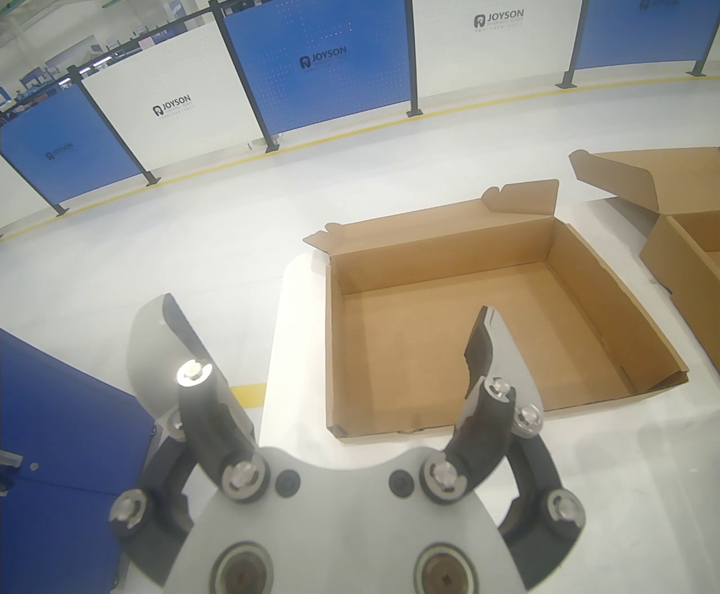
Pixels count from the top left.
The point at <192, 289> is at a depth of 1.66 m.
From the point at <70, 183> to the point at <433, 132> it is 4.11 m.
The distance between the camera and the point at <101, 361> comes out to 1.45 m.
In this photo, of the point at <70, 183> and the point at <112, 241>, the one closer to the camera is the point at <112, 241>.
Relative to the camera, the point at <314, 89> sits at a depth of 2.43 m.
